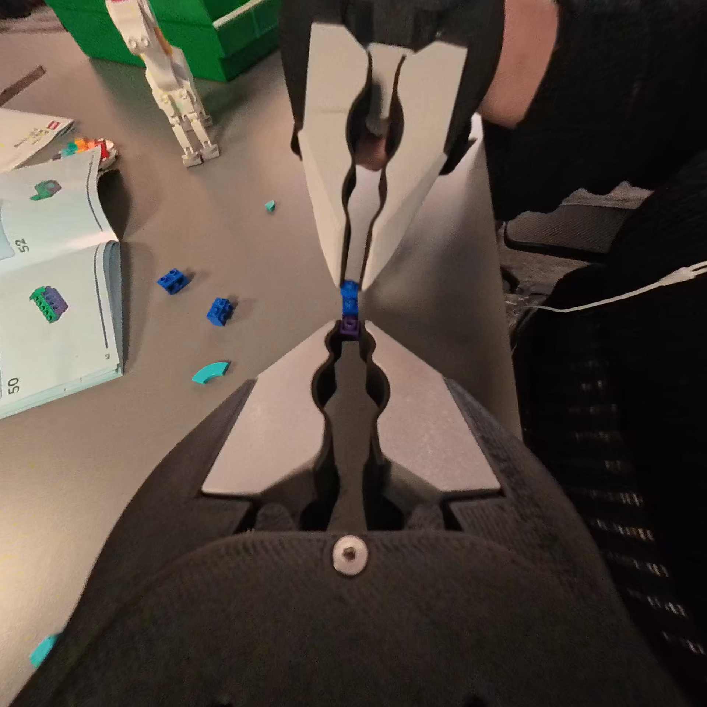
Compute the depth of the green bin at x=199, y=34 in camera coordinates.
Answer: 32.5 centimetres
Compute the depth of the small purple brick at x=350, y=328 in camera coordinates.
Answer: 13.1 centimetres
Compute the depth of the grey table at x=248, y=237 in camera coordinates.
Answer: 23.6 centimetres
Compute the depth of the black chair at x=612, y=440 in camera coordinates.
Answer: 15.9 centimetres
